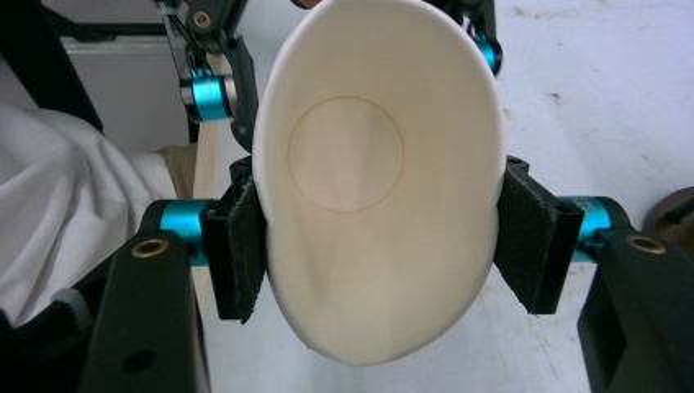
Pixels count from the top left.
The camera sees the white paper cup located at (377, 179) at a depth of 13 cm.
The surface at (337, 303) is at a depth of 10 cm.
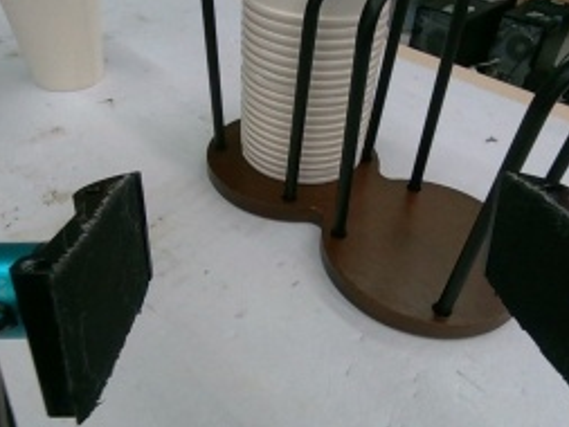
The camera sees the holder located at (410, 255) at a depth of 25 cm.
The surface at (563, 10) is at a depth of 164 cm.
